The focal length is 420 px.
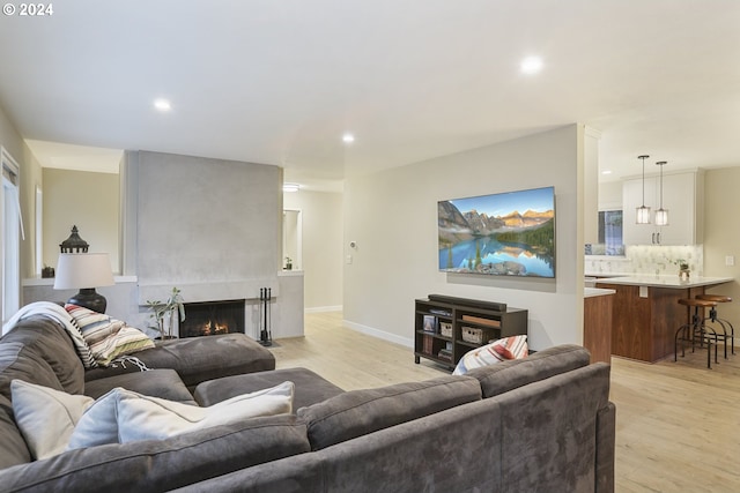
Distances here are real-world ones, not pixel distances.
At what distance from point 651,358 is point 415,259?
2.97 meters

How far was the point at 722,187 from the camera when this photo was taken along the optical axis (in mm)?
5953

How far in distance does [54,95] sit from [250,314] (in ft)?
11.6

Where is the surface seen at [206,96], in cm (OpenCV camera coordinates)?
(-123, -113, 317)

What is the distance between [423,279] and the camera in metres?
5.54

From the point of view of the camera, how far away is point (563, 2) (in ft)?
6.33

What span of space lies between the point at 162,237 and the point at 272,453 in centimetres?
474

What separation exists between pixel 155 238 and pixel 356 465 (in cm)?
482

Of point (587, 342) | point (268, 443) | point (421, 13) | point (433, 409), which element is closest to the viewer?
point (268, 443)

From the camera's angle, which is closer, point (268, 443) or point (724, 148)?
point (268, 443)

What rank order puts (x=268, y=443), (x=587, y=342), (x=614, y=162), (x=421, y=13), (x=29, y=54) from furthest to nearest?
1. (x=614, y=162)
2. (x=587, y=342)
3. (x=29, y=54)
4. (x=421, y=13)
5. (x=268, y=443)

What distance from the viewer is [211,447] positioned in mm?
1065

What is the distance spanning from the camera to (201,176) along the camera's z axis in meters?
5.47

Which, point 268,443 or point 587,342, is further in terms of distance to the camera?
point 587,342

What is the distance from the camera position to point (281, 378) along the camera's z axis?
105 inches

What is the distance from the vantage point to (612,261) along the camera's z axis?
7.03 m

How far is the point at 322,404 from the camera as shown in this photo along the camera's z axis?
1.36m

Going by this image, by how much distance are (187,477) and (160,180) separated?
4.88 meters

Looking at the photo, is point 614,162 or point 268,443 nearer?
point 268,443

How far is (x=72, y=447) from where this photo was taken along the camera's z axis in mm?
1170

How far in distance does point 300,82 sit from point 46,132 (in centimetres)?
306

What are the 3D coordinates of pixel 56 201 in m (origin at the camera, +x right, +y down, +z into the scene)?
(-5.02, -0.72, 6.77)

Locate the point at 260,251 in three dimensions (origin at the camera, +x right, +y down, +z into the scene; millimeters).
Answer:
(-1528, 65, 5914)
